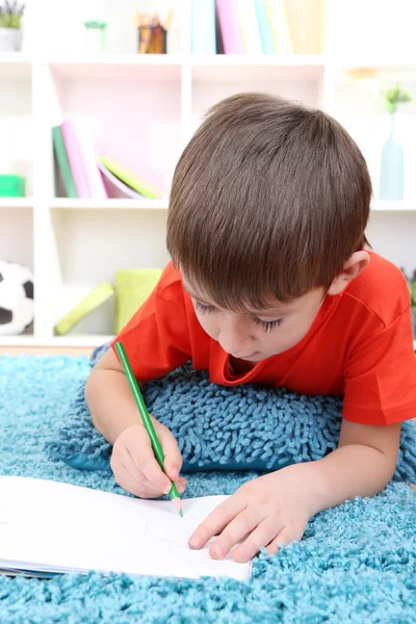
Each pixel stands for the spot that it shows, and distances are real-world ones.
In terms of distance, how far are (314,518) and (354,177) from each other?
34 centimetres

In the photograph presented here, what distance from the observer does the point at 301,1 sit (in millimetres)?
2238

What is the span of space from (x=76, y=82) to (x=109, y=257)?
563 mm

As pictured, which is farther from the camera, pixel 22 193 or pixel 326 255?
pixel 22 193

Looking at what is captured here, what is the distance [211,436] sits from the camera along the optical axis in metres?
0.88

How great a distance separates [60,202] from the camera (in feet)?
6.80

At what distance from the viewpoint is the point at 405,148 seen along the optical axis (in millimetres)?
2301

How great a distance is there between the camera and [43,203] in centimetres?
207

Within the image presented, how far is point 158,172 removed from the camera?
7.59 ft

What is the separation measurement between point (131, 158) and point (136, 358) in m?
1.48

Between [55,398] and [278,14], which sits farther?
[278,14]

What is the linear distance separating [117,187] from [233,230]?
1.63m

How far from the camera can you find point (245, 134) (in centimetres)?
66

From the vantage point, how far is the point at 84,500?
723 mm

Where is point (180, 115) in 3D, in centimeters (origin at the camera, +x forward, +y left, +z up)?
(232, 9, 63)

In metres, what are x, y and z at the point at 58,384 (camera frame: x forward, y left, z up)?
(1.45, 0.30, -0.14)

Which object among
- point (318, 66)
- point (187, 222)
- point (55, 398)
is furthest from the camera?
point (318, 66)

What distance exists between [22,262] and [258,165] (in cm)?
184

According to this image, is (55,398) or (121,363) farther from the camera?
(55,398)

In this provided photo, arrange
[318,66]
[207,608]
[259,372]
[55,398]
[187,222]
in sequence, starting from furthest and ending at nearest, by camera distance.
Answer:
[318,66], [55,398], [259,372], [187,222], [207,608]

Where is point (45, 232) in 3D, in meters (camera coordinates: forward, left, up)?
(2.10, 0.47, 0.23)

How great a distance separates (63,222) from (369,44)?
112cm

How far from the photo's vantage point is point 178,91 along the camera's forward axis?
91.1 inches
